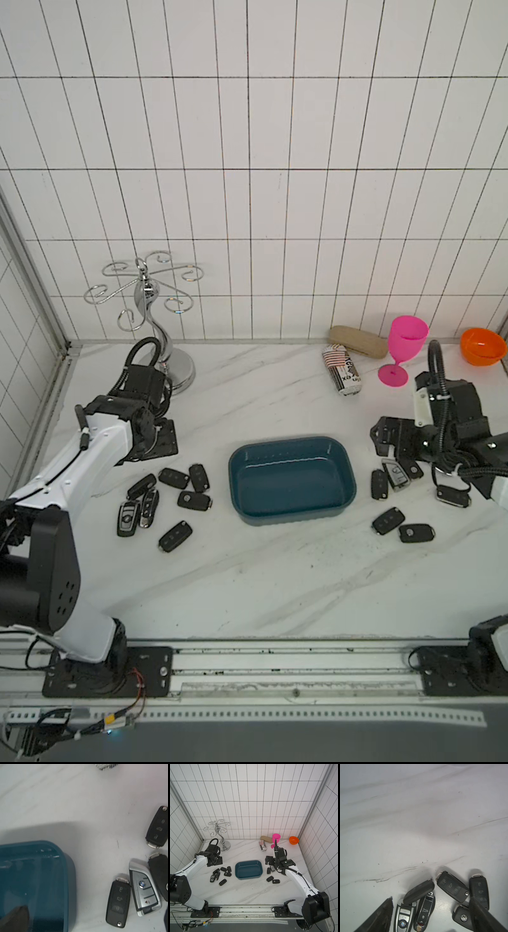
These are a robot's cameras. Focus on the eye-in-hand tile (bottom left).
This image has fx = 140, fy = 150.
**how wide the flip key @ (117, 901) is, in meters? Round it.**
~0.03 meters.

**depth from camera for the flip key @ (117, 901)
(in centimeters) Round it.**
~23 centimeters.

